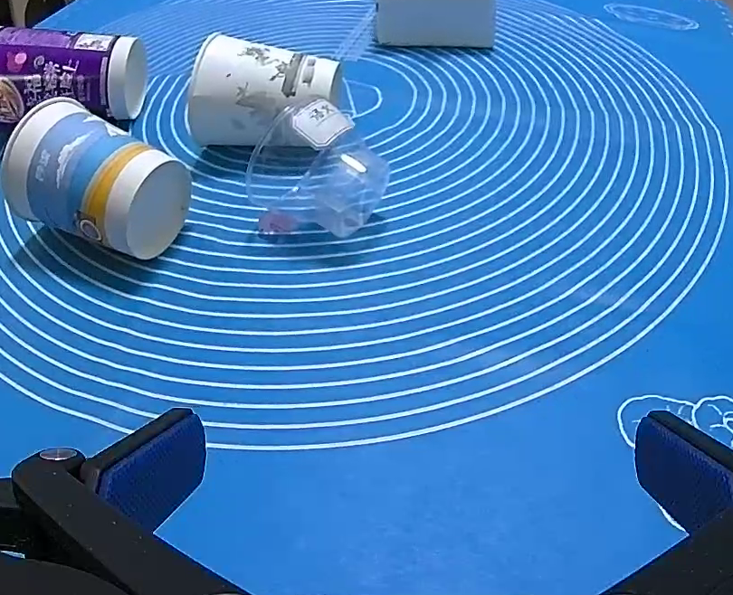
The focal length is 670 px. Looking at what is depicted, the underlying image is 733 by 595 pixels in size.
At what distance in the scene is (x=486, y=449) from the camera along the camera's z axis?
24.5 centimetres

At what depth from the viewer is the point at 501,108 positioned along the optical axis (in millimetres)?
424

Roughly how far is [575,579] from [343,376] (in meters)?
0.121

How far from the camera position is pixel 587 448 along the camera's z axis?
0.792 feet

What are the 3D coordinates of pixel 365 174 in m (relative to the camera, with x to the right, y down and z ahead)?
(-0.001, -0.057, 0.310)

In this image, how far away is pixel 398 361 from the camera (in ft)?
0.912

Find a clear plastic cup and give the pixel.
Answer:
(318, 177)

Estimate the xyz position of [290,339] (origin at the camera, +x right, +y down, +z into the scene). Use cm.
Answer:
(-3.3, 1.8, 28.8)

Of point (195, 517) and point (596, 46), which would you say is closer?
point (195, 517)

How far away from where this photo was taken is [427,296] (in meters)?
0.305

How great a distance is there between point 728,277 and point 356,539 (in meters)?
0.222

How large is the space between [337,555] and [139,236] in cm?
17.7

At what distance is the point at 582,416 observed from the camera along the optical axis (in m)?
0.253

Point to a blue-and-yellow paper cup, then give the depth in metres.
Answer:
[94,179], 0.296 metres

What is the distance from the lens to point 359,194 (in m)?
0.313

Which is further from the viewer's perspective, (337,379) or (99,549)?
(337,379)

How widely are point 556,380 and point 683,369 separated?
0.191 feet

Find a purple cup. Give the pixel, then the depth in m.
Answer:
(49,78), 0.387 m

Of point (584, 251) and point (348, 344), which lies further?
point (584, 251)

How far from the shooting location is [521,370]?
27.1 centimetres
